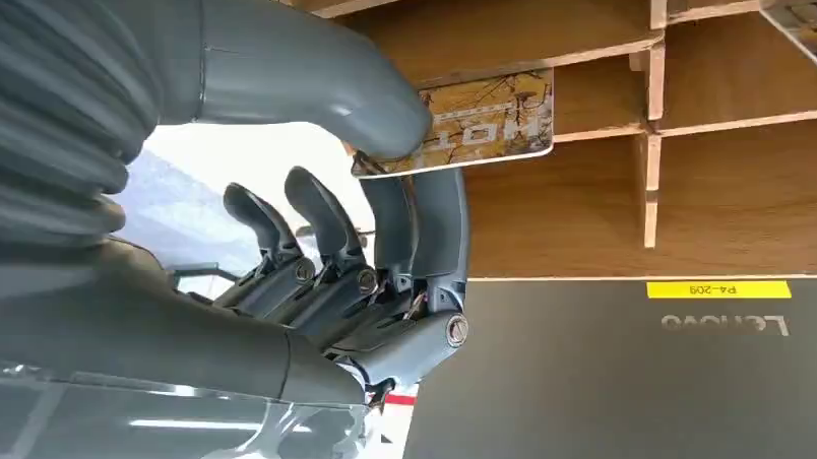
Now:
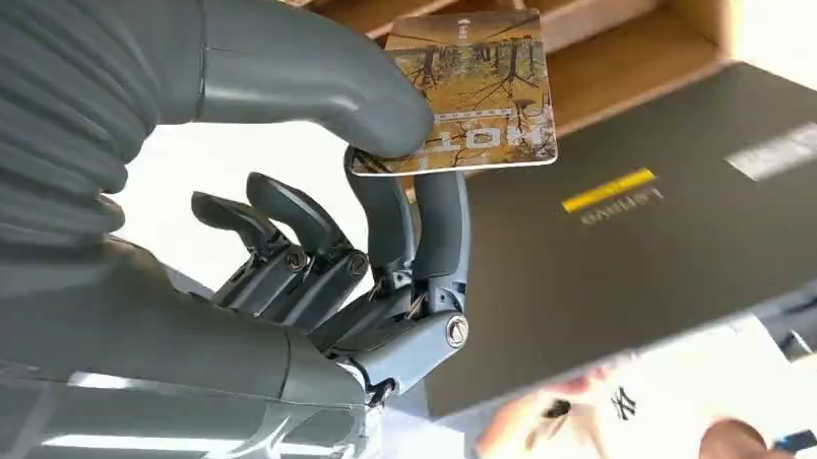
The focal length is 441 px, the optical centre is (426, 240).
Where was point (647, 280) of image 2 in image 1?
out of view
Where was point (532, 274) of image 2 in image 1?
[569, 370]
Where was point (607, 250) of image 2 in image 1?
[674, 383]
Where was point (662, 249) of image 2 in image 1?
[749, 422]
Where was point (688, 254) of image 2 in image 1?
[784, 451]
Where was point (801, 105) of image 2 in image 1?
out of view
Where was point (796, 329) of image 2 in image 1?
out of view
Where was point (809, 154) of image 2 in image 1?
out of view
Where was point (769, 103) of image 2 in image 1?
out of view
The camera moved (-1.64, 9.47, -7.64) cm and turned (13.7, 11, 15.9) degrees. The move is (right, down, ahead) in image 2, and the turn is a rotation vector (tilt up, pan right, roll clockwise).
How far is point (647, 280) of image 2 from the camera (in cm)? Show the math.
In image 1: out of view, so can't triangulate
Depth by eye ≈ 28.6 cm
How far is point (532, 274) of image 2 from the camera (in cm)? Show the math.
In image 1: (569, 370)
Lens distortion: small
Without the rotation = (569, 370) rotated by (-13.7, -11, -15.9) degrees = (535, 448)
Parallax in y = 448 - 274 = 174 px
Pixels from centre = 448 - 240 = 208 px
Depth = (focal length · move down - pixels from centre · move ahead) / parallax = (441 · 9.47 - 208 · (-7.64)) / 174 = (4176.27 - (-1589.12)) / 174 = 5765.39 / 174 = 33.1 cm
